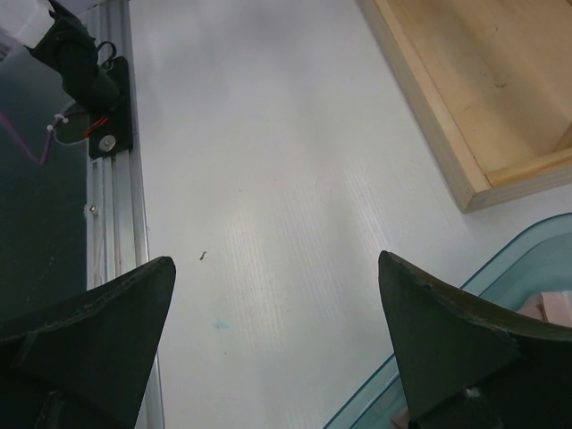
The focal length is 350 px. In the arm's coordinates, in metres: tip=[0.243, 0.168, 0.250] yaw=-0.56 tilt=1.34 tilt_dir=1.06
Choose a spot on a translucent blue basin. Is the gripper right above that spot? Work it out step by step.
Translucent blue basin: pixel (499, 279)
Going straight down, the gripper lands at: (334, 335)
Offset right in the picture ≈ 0.144 m
Offset up in the picture ≈ 0.031 m
Picture right, in the arm's axes = (cos(yaw), sin(yaw)) = (cos(-0.56), sin(-0.56)) = (0.847, -0.531)
Picture up, in the arm's axes = (-sin(yaw), cos(yaw)) = (0.531, 0.847)
Move = offset right × picture right + offset up × picture up = 0.144 × (0.847, -0.531) + 0.031 × (0.531, 0.847) = (0.138, -0.050) m
New position = tip + move = (0.243, 0.168) + (0.138, -0.050) = (0.381, 0.118) m
Distance to move = √(0.138² + (-0.050)²) = 0.147 m
Lined up (within 0.02 m)? 0.147 ≥ 0.02, so no
